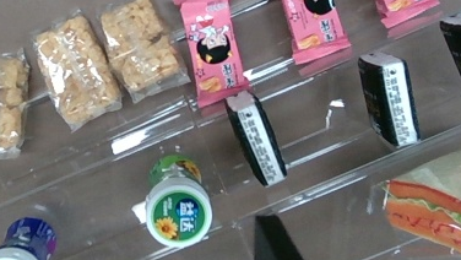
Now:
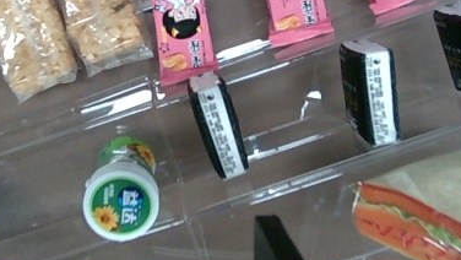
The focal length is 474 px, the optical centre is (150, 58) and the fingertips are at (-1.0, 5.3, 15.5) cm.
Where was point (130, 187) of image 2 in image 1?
[185, 199]
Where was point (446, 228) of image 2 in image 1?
out of view
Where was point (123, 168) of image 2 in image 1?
[177, 183]
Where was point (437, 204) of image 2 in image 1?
[458, 194]
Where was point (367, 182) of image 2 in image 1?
[394, 179]
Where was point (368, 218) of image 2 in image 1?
[398, 212]
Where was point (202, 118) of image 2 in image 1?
[243, 133]
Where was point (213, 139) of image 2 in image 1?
[254, 151]
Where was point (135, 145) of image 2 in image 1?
[182, 162]
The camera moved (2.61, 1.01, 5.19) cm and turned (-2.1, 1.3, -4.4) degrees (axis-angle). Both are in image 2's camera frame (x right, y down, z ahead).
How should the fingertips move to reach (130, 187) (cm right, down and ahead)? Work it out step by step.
Same point in image 1: (185, 199)
Lens distortion: small
Corrected for the turn = (185, 199) rotated by (2.1, -1.3, 4.4) degrees = (164, 182)
Parallax in x = 164 - 130 = 34 px
Pixels from centre = 164 - 150 = 14 px
Depth = (focal length × move right - pixels from centre × move ahead) / parallax = (474 × 2.61 - 14 × 5.19) / 34 = (1237.14 - 72.66) / 34 = 1164.48 / 34 = 34.2 cm
Right of the camera = (x - centre x) × depth / focal length = (130 - 150) × 34.2 / 474 = -1.4 cm
Down from the camera = (y - centre y) × depth / focal length = (187 - 58) × 34.2 / 474 = 9.3 cm
Offset = (right, down, depth) - fingertips = (-1.4, 9.3, 34.2) - (-1.0, 5.3, 15.5) = (-0.4, 4.0, 18.7) cm
Would the fingertips close on that exact spot? no
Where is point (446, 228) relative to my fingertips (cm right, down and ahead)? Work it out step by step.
Same point in image 1: out of view, so can't triangulate
Estimated depth ≈ 28.9 cm
Right of the camera ≈ 18.3 cm
Down from the camera ≈ 10.5 cm
Offset = (right, down, depth) - fingertips = (18.3, 10.5, 28.9) - (-1.0, 5.3, 15.5) = (19.3, 5.2, 13.4) cm
Would the fingertips close on that exact spot? no
